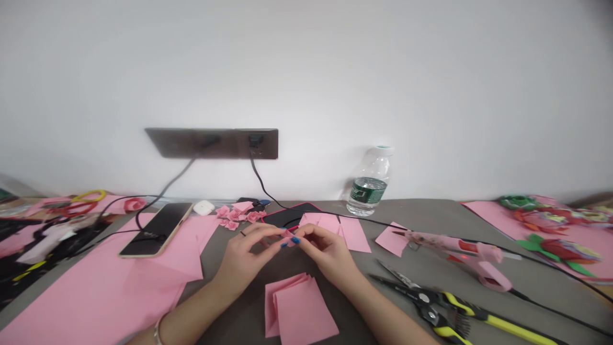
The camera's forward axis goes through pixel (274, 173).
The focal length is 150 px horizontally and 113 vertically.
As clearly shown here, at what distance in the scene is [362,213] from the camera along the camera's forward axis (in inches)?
14.83

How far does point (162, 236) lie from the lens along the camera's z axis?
31.5 centimetres

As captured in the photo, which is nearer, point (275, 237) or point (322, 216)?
point (275, 237)

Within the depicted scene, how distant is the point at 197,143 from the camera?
0.299m

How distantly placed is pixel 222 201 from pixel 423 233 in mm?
453

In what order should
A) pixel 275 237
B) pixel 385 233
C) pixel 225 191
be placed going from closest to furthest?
pixel 275 237 < pixel 385 233 < pixel 225 191

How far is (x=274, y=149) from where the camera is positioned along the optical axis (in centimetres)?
30.8

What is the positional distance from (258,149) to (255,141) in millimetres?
44

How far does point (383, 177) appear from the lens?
11.87 inches

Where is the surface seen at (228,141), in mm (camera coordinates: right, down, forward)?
(-91, -85, 297)

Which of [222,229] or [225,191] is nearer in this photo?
[222,229]

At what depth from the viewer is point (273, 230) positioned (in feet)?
0.781

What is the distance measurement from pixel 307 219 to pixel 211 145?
0.301 meters

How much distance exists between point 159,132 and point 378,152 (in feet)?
1.387

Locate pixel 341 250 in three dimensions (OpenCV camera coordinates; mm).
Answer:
(101, 154, 224)

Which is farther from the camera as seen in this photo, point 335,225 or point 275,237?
point 335,225

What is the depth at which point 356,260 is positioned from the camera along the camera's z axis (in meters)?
0.270

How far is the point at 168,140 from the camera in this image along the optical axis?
0.295 metres

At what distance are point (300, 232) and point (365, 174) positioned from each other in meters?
0.212

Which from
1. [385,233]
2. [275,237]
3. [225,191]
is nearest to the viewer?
[275,237]

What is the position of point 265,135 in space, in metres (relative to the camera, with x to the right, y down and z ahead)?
(-0.017, -0.097, 0.289)

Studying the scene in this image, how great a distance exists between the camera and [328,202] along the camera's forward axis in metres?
0.421

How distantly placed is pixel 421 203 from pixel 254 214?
0.457 meters
